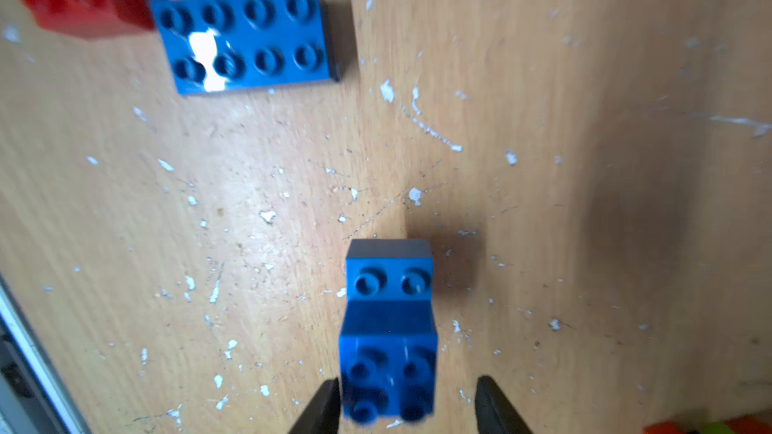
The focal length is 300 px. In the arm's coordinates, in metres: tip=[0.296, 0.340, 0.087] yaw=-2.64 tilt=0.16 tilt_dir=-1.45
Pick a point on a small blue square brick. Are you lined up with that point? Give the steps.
Small blue square brick: pixel (389, 376)
Going straight down, the gripper lands at: (402, 394)
Error right in the picture ≈ -0.004 m
Error up in the picture ≈ 0.006 m
Picture right, in the arm's axes = (cos(yaw), sin(yaw)) = (cos(-2.64), sin(-2.64)) = (-0.877, -0.481)
Picture up, in the arm's axes = (-sin(yaw), cos(yaw)) = (0.481, -0.877)
Move = error right × picture right + error up × picture up = -0.004 × (-0.877, -0.481) + 0.006 × (0.481, -0.877) = (0.006, -0.003) m
New position = tip + move = (0.296, 0.340) + (0.006, -0.003) = (0.302, 0.337) m
Length of the move = √(0.006² + (-0.003)²) = 0.007 m
Lined up (within 0.02 m)? 0.007 < 0.02, so yes
